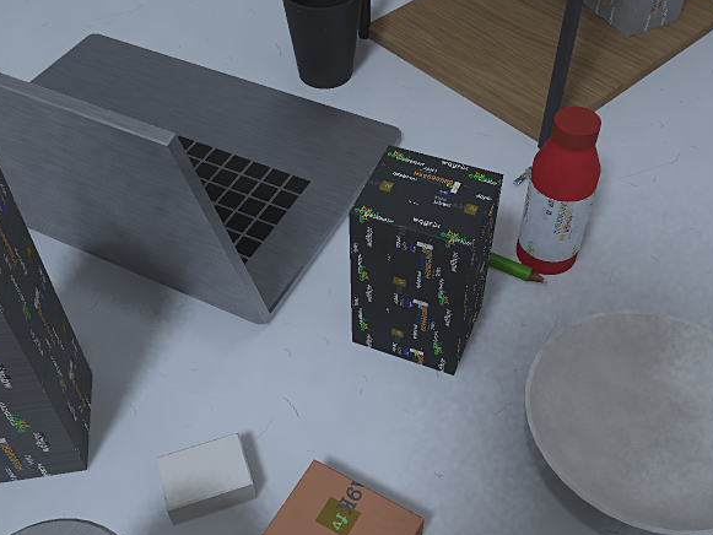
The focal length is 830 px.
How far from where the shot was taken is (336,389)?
55.3 cm

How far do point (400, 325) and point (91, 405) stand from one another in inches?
8.36

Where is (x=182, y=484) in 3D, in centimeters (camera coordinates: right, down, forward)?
(-10.3, 12.8, 48.6)

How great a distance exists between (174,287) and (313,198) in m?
0.132

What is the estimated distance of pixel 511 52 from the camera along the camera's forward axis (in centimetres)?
78.5

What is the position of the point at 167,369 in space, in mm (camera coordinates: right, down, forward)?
(-130, 70, 565)

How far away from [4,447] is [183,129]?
0.330 m

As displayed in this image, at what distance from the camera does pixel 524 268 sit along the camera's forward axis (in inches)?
23.95

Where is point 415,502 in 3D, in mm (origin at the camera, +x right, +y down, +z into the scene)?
(36, 142, 500)

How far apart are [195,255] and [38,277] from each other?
9.7 centimetres

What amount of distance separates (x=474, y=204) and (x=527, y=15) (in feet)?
1.367

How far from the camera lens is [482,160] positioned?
70.3 cm

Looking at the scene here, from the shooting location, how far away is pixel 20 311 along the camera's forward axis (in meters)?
0.423

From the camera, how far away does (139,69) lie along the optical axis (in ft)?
2.541

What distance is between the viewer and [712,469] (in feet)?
1.666

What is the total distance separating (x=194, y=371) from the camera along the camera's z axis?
1.852ft

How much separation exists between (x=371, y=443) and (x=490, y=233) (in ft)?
0.503

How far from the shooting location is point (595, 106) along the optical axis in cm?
73.8
